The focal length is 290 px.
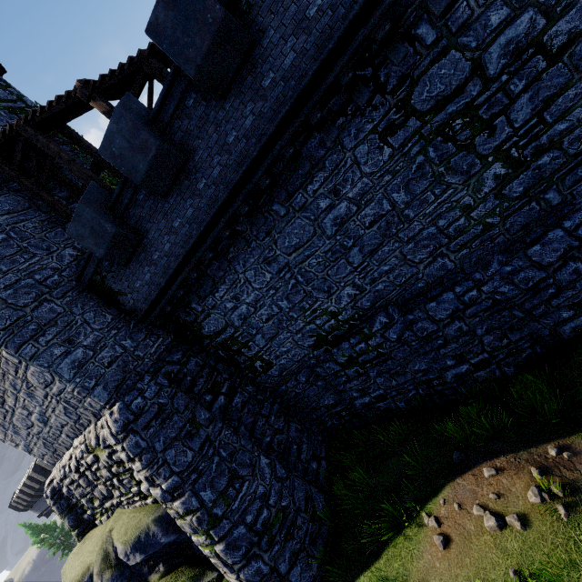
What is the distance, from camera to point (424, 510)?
7.16m

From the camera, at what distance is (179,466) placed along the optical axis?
8594 mm

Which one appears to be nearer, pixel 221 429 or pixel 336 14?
pixel 336 14

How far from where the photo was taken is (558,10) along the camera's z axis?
565cm

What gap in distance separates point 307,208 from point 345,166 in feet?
4.88

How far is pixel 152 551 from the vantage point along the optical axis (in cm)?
945

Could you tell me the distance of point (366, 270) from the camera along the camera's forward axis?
913 centimetres

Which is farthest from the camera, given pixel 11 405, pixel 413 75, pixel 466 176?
pixel 11 405

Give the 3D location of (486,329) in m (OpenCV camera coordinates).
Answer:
(5.80, 1.15, 8.66)

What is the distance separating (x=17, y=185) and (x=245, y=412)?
40.4 ft

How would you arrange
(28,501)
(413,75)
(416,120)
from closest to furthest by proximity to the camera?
(413,75) → (416,120) → (28,501)

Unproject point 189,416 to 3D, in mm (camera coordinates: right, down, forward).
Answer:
(-3264, 4025, 9367)

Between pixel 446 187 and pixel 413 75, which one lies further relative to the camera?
pixel 446 187

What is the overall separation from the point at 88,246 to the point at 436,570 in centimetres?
1224

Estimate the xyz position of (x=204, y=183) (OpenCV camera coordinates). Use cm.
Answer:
(-237, -294, 793)

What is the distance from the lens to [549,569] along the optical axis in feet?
16.3

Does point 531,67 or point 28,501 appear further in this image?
point 28,501

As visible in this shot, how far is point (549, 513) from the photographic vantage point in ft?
17.8

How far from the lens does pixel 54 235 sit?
36.0ft

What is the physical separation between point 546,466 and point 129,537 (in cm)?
1222

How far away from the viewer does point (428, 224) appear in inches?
320

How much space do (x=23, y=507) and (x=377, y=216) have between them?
4438cm

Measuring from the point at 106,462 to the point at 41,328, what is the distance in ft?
16.9
